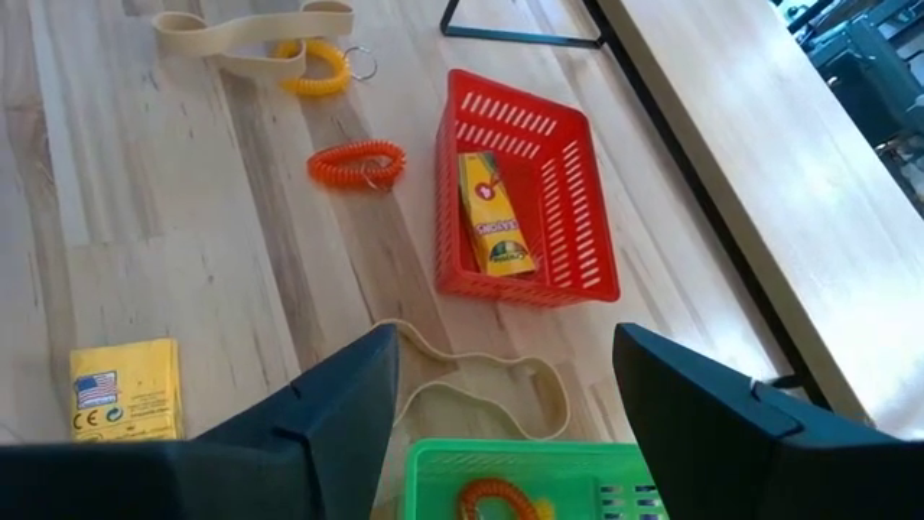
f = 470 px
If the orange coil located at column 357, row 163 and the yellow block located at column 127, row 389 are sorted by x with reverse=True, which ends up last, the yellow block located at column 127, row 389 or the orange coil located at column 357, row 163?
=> The yellow block
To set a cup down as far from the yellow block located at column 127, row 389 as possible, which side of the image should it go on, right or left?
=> Right
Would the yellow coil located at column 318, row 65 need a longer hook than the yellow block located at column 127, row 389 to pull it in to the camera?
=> Yes
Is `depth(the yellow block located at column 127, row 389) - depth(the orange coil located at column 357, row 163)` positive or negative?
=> Negative
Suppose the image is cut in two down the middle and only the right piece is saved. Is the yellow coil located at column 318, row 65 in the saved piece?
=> No
